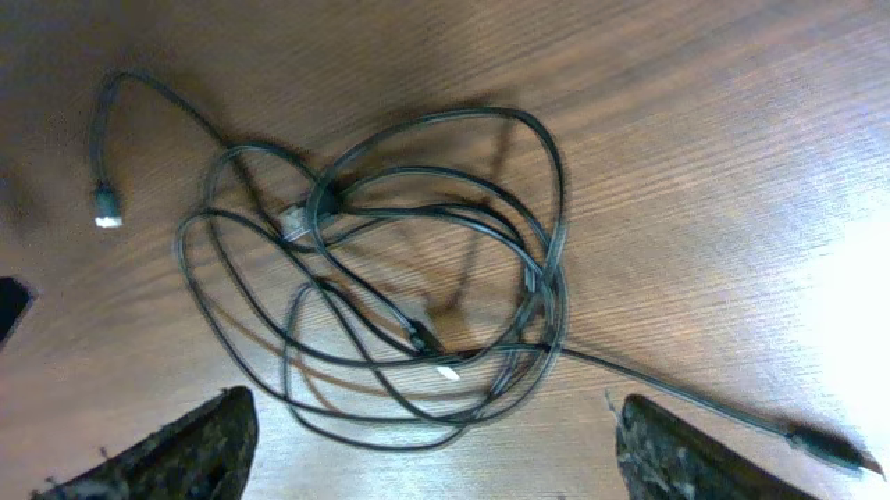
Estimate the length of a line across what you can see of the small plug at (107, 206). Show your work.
True size ≈ 2.5 cm
Endpoints: (106, 183), (108, 226)
Apparent size = √((108 - 106)² + (226 - 183)²) = 43 px
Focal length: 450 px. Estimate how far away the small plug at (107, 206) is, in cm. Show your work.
Distance = focal length · true size / apparent size = 450 · 2.5 / 43 = 26.2 cm
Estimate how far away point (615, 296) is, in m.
0.171
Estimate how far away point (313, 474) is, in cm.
28.3
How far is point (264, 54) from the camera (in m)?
0.182
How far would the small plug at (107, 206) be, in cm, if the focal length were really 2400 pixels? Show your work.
Distance = focal length · true size / apparent size = 2400 · 2.5 / 43 = 139.5 cm
